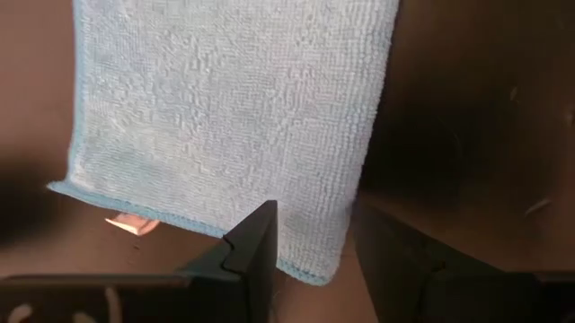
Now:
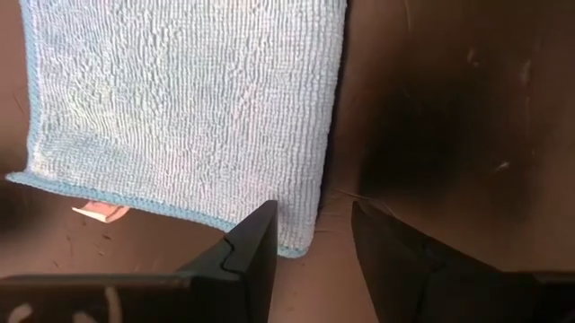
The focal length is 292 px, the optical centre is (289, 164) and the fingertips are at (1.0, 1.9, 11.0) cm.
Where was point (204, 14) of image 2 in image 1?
[248, 44]
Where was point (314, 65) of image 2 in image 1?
[355, 99]
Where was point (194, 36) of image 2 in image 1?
[237, 63]
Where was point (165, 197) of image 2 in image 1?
[196, 215]
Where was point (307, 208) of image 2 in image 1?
[336, 237]
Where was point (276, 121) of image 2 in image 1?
[312, 150]
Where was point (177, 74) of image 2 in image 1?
[217, 98]
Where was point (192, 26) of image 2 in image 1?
[236, 54]
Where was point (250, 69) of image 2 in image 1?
[289, 98]
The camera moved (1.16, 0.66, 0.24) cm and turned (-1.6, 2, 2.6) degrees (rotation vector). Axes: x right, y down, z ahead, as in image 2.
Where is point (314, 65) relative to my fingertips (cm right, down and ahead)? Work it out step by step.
Match in image 1: (355, 99)
Lens distortion: small
With the camera's turn undone = (355, 99) rotated by (1.6, -2, -2.6) degrees = (342, 88)
Shift in x = 342 − 314 = 28 px
Pixels from centre = 342 − 289 = 53 px
Depth = (focal length × move right − pixels from centre × move ahead) / shift = (292 × 1.16 − 53 × 0.24) / 28 = (338.72 − 12.72) / 28 = 326 / 28 = 11.6 cm
Right of the camera = (x − centre x) × depth / focal length = (314 − 289) × 11.6 / 292 = 1.0 cm
Down from the camera = (y − centre y) × depth / focal length = (65 − 164) × 11.6 / 292 = -3.9 cm
From the fingertips = (right, down, depth) − fingertips = (1.0, -3.9, 11.6) − (1.0, 1.9, 11.0) = (0.0, -5.8, 0.6) cm
Between the fingers? no
